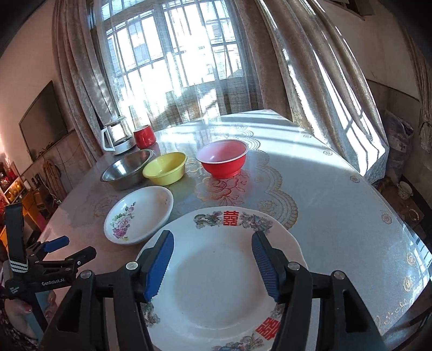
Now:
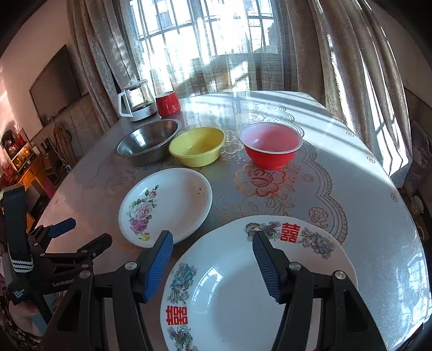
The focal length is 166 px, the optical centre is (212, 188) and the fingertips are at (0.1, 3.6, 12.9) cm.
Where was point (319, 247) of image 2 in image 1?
[257, 226]
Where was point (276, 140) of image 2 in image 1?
[226, 152]
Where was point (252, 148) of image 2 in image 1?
[203, 162]
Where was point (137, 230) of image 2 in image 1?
[118, 236]
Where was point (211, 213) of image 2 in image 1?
[174, 216]
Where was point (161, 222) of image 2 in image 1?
[137, 228]
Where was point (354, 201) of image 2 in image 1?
[305, 190]
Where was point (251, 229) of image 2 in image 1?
[199, 219]
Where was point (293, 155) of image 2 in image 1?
[243, 162]
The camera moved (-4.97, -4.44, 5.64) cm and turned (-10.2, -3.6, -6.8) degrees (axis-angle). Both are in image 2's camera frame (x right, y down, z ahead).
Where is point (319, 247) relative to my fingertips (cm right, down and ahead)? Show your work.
Match in image 1: (257, 226)
Lens distortion: too large to triangulate
Depth by eye: about 14.3 cm
Right of the camera: about 11.5 cm
Down from the camera: about 6.4 cm
From the fingertips = (right, down, depth) - fingertips = (11.5, 6.4, 14.3) - (0.1, 3.6, 12.9) = (11.4, 2.8, 1.4) cm
If I closed now, would that point be between the fingertips? no
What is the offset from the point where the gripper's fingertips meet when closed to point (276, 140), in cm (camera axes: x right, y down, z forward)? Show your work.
Match in image 1: (226, 152)
Lens distortion: too large to triangulate
Depth by eye: about 31.1 cm
Right of the camera: about 13.0 cm
Down from the camera: about -9.7 cm
From the fingertips = (right, down, depth) - fingertips = (13.0, -9.7, 31.1) - (0.1, 3.6, 12.9) = (12.9, -13.3, 18.2) cm
If I closed now, would that point be between the fingertips? no
